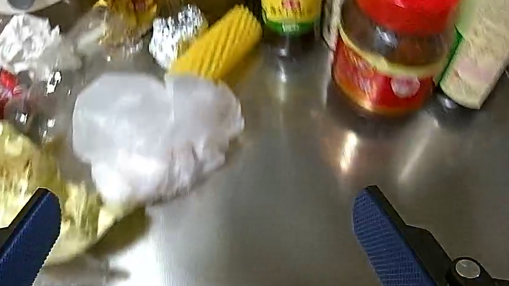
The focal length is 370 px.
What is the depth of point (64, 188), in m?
0.227
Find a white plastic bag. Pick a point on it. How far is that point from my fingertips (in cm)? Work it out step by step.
Where the fingertips would meet: at (205, 192), depth ≈ 12.9 cm
White plastic bag: at (149, 136), depth ≈ 21.7 cm
Forward = object depth − fingertip depth = 21.7 − 12.9 = 8.8 cm
Right of the fingertips ≈ -3.2 cm
Down from the fingertips ≈ -0.9 cm
Distance = √(forward² + right² + down²) = √(8.8² + (-3.2)² + (-0.9)²) = 9.4 cm
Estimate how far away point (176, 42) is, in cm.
30.9
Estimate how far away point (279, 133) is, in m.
0.273
